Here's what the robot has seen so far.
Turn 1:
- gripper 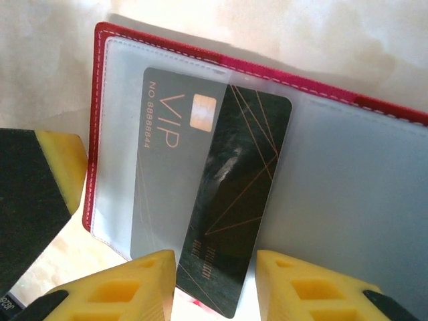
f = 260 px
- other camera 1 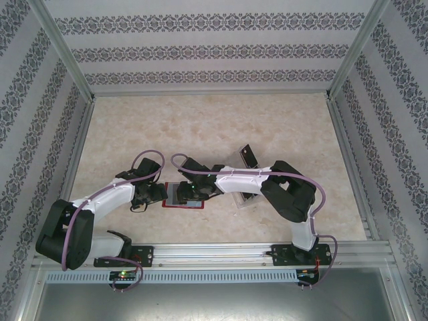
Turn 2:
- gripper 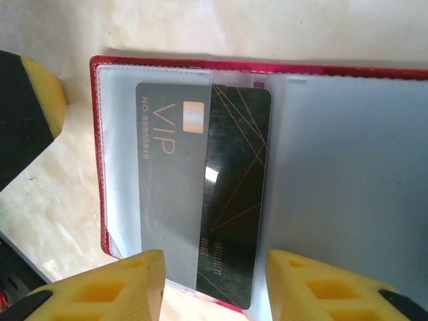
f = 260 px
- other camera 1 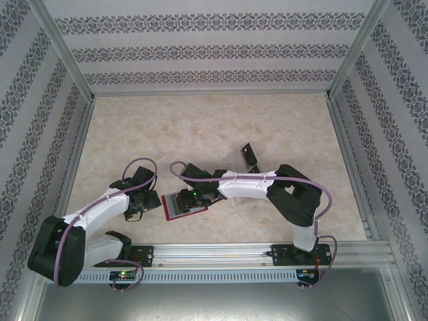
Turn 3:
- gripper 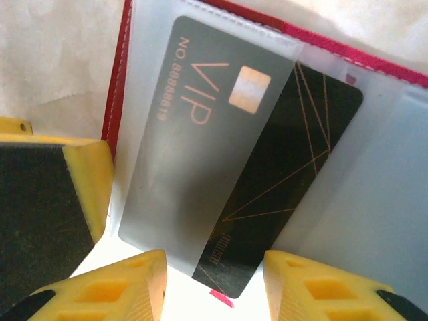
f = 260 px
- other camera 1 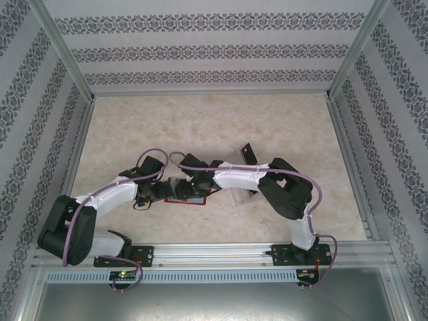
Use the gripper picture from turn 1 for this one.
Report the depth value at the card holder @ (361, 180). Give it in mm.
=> 75 millimeters.
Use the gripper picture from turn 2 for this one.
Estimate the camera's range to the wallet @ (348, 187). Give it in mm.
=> 77 millimeters.
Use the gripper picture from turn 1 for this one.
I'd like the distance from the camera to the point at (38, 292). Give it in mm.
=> 210 millimeters.
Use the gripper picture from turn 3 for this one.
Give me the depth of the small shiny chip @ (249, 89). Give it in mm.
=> 73 millimeters.
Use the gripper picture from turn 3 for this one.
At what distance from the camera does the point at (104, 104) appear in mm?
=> 120 millimeters.
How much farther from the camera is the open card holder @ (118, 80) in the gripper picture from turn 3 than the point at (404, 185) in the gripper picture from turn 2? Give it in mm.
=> 21 millimeters.
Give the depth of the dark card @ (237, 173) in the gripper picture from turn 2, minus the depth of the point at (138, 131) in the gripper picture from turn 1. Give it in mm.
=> -22 millimeters.
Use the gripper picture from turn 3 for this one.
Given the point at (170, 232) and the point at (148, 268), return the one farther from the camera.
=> The point at (170, 232).
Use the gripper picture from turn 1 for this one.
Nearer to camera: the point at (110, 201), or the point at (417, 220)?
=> The point at (417, 220).
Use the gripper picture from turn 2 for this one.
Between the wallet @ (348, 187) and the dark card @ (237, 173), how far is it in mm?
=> 33 millimeters.
